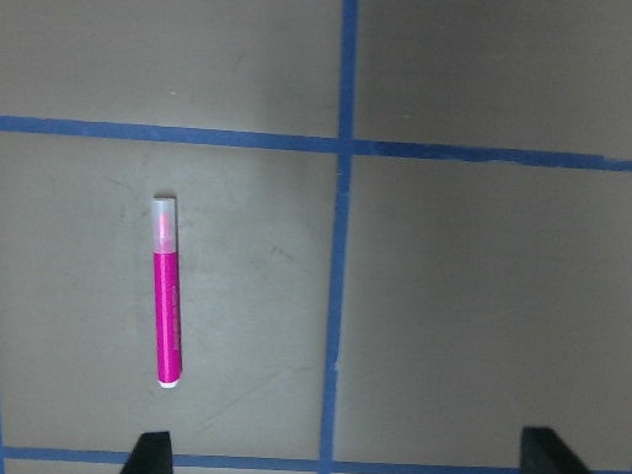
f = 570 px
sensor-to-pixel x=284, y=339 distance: 16.2 in.
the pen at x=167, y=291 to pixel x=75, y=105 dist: 5.4 in.
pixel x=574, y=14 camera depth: 14.7 in.
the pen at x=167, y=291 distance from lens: 15.4 in.
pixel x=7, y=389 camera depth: 16.0 in.
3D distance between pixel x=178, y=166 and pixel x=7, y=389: 8.2 in.
